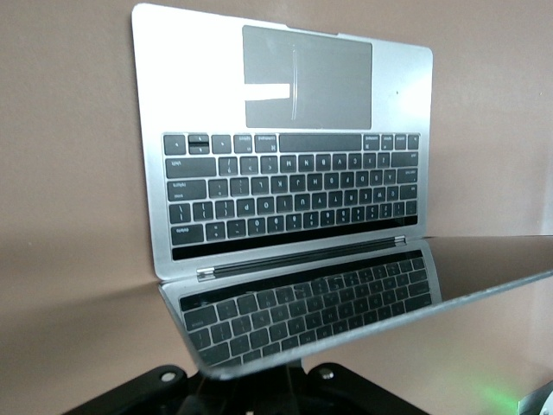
the surface at (191,219) ↔ the surface at (266,90) distance	129 mm.
estimated 3D distance, the surface at (519,49) to the laptop at (285,181)	372 mm.
the laptop at (285,181) observed depth	312 mm.
the surface at (249,103)–the surface at (446,140) distance	251 mm.
distance from camera to the surface at (410,389)	440 mm.
farther from lens, the surface at (378,264) or the surface at (446,140)	The surface at (446,140).
est. distance the surface at (410,389) to the surface at (378,264)	225 mm.
the surface at (266,90) depth	292 mm.
